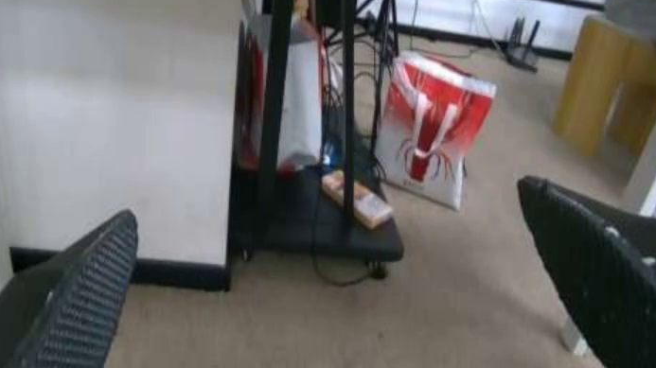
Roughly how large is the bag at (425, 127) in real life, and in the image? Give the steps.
Physical size ≈ 26.3 cm
Edge pixels: (382, 114), (471, 142)
Size in pixels = √((471 − 382)² + (142 − 114)²) = 93 px
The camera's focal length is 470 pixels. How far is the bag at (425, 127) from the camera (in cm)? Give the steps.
Depth = focal length × physical size ÷ size in pixels = 470 × 26.3 ÷ 93 = 132.9 cm
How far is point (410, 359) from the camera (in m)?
0.95
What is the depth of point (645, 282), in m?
0.08
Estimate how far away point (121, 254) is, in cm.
10.8
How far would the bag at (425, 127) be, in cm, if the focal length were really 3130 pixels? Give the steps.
Depth = focal length × physical size ÷ size in pixels = 3130 × 26.3 ÷ 93 = 885.2 cm
